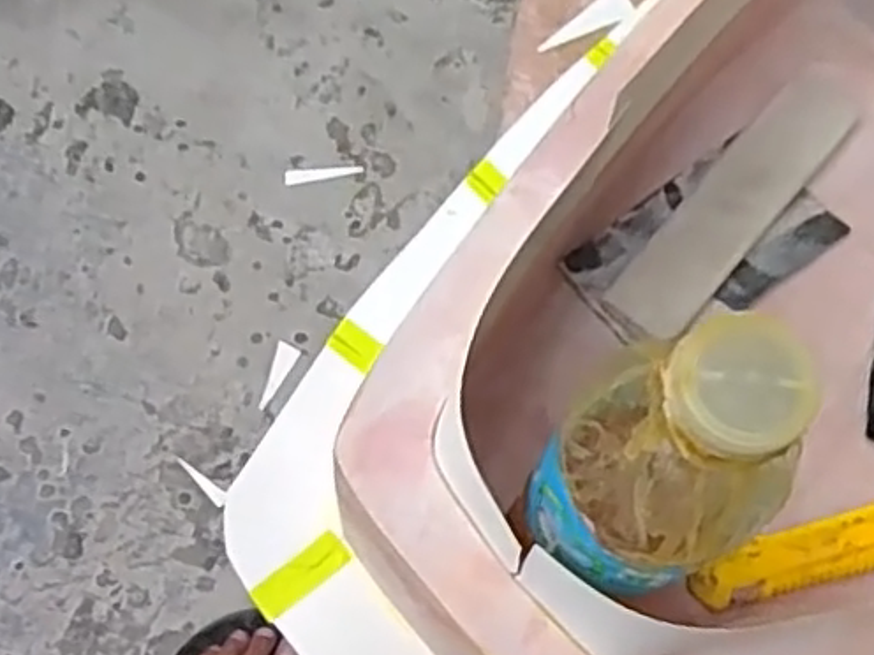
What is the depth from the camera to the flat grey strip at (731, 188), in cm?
45.4
